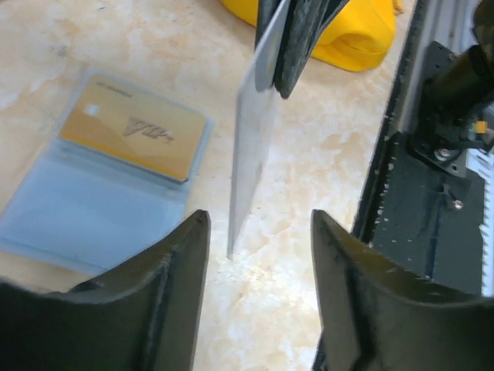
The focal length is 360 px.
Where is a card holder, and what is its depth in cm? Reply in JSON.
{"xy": [82, 214], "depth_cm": 21.3}
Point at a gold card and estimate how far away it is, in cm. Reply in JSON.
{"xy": [130, 133], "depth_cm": 24.4}
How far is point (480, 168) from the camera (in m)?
0.39
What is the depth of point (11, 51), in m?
0.25
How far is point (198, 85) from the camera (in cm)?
29.9
